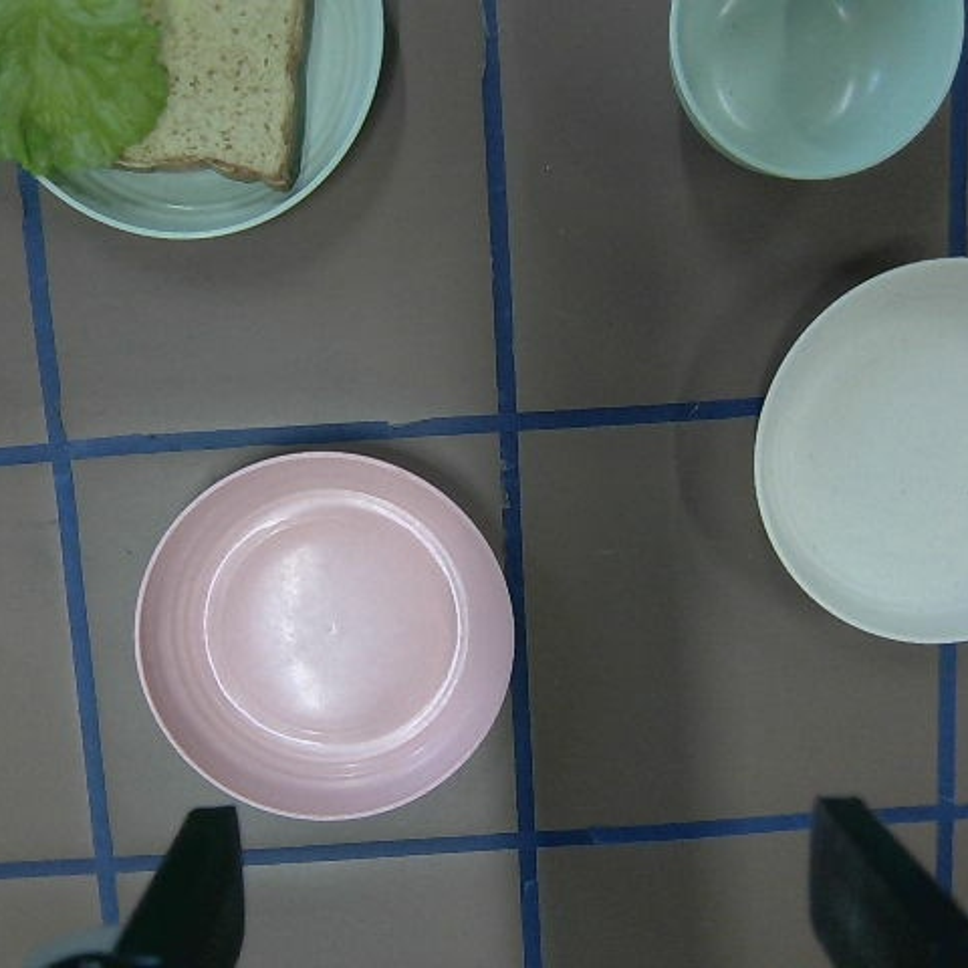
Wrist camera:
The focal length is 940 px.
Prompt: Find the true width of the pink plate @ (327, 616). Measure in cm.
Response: 20.7 cm or so.

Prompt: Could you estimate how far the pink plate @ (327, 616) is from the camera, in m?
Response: 0.527 m.

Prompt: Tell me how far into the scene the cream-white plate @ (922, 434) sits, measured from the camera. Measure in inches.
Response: About 19.8 in from the camera.

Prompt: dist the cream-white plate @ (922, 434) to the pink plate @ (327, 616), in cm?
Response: It's about 33.7 cm.

